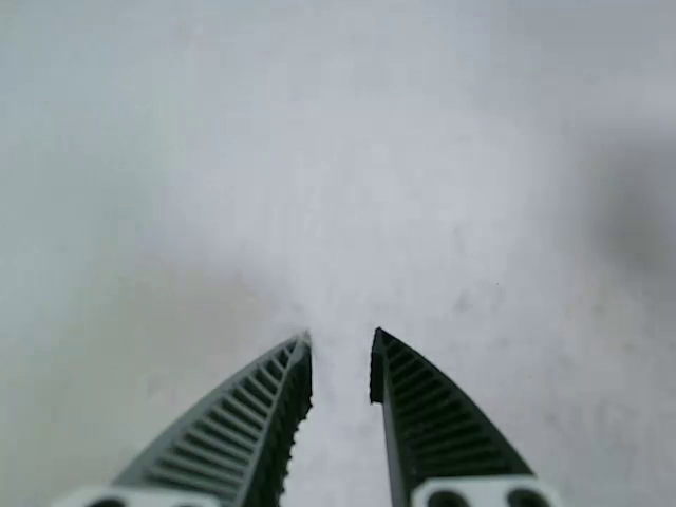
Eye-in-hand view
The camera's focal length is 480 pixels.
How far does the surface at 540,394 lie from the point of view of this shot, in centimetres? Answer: 18.6 centimetres, roughly.
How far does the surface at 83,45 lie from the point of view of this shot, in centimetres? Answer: 23.6 centimetres, roughly.
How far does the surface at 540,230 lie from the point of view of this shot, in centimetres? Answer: 20.2 centimetres, roughly.
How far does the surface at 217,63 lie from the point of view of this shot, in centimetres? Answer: 22.9 centimetres, roughly.
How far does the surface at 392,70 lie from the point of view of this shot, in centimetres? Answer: 22.4 centimetres, roughly.
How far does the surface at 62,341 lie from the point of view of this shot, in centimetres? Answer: 20.0 centimetres, roughly.
